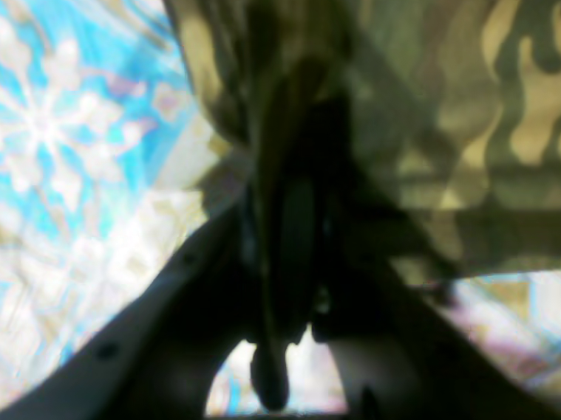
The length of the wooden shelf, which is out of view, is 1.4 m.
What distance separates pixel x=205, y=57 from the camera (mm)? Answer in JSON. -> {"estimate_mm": 113}
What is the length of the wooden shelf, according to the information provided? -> The wooden shelf is 1.4 m long.
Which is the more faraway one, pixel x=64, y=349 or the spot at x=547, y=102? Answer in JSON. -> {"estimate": "pixel x=64, y=349"}
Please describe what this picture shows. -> The picture shows a blurry close-up of a dark gripper against camouflage-patterned fabric, above a light, colourful surface with a snowflake design at the left.
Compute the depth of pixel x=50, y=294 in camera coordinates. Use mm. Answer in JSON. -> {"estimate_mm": 171}
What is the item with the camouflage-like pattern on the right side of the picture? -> A piece of fabric
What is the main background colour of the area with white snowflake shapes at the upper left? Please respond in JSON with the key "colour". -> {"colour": "light blue"}
